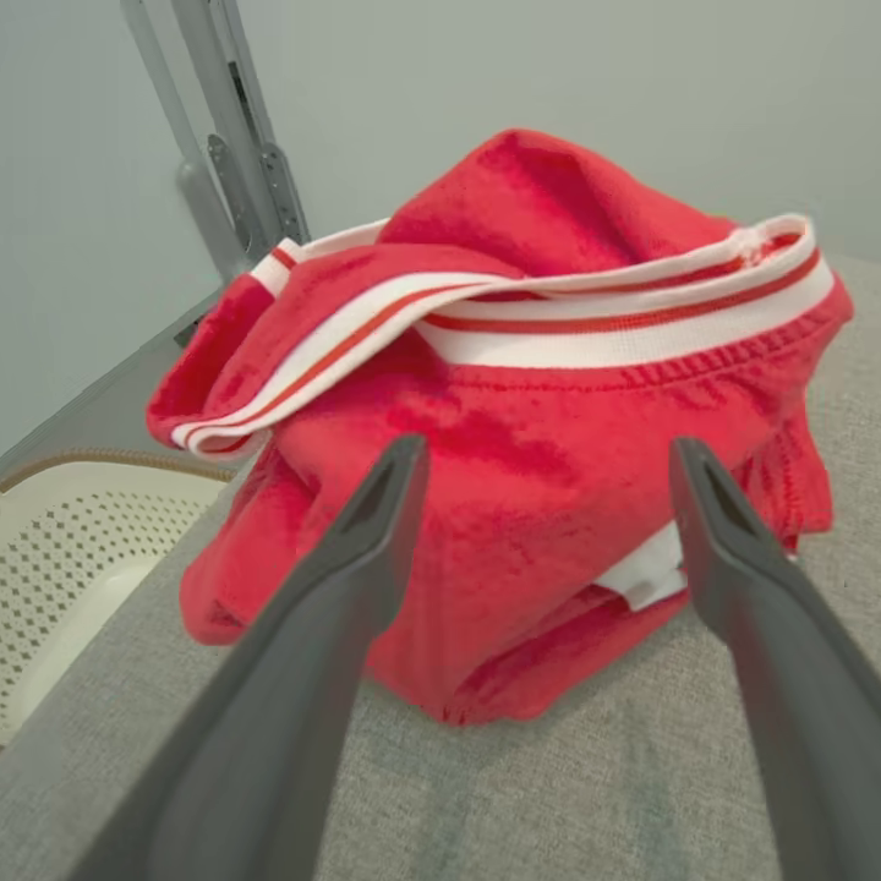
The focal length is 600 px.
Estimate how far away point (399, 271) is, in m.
0.145
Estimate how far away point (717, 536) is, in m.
0.081
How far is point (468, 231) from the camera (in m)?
0.155
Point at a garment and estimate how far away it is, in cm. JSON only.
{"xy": [532, 405], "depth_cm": 12.8}
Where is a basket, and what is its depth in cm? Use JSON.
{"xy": [18, 598], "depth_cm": 55.3}
